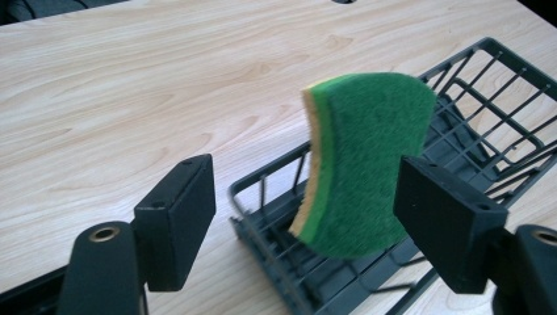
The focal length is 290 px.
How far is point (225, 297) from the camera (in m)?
0.208
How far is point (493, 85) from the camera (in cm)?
34.1
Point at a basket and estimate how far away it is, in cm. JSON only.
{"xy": [331, 285], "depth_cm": 20.7}
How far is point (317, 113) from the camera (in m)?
0.136
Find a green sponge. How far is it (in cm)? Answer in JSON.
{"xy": [369, 108], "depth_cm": 13.6}
